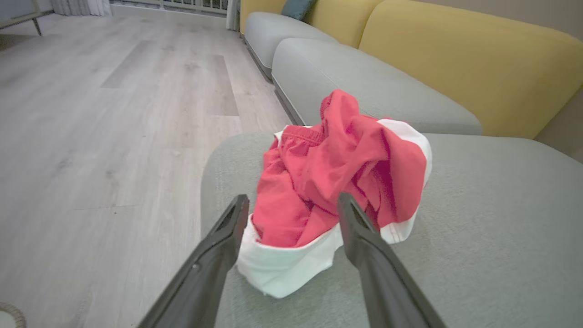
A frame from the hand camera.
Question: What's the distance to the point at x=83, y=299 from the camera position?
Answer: around 47.6 cm

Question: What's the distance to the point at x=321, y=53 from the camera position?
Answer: around 114.1 cm

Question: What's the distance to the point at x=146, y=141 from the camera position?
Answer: around 94.4 cm

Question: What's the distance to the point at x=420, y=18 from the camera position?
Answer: around 113.0 cm

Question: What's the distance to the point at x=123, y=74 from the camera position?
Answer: around 144.4 cm

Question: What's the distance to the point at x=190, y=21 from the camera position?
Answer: around 313.5 cm

